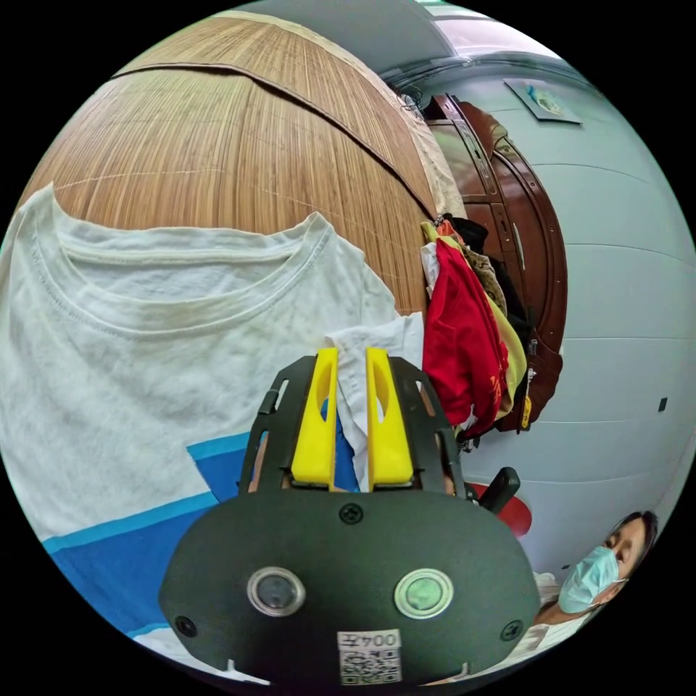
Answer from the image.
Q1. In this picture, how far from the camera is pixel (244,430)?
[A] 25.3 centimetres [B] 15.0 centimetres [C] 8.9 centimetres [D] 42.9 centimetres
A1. B

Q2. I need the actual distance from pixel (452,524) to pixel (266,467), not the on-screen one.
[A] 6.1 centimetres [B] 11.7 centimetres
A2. A

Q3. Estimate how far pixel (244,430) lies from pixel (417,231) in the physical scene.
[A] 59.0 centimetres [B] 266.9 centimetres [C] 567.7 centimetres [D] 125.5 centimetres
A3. A

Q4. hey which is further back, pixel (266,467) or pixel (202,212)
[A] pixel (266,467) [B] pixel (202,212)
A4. B

